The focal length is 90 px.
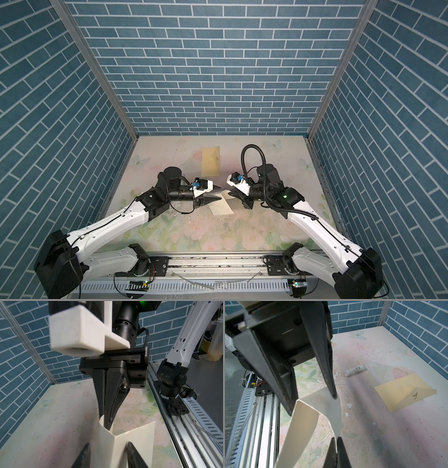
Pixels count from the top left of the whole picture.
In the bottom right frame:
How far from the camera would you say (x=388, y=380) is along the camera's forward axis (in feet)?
1.38

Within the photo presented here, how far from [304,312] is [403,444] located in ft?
1.24

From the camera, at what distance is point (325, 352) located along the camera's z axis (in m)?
0.08

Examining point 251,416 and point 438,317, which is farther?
point 438,317

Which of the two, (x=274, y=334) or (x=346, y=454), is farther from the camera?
(x=274, y=334)

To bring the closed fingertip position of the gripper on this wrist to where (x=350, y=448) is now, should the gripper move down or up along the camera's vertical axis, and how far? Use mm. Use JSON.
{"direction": "down", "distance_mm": 123}

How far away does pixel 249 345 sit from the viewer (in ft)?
0.26

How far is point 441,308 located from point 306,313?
0.64 m

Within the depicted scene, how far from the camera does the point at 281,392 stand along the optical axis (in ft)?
0.27

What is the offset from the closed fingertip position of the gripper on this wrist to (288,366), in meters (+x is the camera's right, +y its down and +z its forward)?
(-0.061, -0.076, 0.031)

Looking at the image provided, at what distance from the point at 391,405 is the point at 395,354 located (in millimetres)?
306

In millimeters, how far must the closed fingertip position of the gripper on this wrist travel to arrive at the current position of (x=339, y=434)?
8

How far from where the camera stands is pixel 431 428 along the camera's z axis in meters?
0.31

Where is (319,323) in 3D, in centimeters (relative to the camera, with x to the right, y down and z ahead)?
(-1.4, -4.9, 8.3)

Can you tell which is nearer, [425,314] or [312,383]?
[312,383]

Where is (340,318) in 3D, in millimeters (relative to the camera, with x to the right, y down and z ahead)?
(28, -411, 645)

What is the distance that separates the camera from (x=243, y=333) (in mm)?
79

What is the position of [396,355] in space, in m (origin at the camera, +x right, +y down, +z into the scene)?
(0.325, -0.147, 0.520)

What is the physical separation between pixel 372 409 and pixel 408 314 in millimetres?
585

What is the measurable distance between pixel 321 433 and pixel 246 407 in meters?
0.30

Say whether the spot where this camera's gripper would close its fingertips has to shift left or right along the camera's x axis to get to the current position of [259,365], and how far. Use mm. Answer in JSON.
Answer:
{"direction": "left", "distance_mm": 63}

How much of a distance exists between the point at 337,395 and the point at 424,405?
42.5cm

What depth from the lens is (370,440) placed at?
28.5 cm

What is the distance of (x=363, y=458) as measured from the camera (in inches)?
10.22

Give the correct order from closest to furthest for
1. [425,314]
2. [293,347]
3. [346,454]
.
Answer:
[346,454], [293,347], [425,314]

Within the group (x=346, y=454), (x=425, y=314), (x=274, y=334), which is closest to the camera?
(x=346, y=454)

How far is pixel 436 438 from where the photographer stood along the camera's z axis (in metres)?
0.29
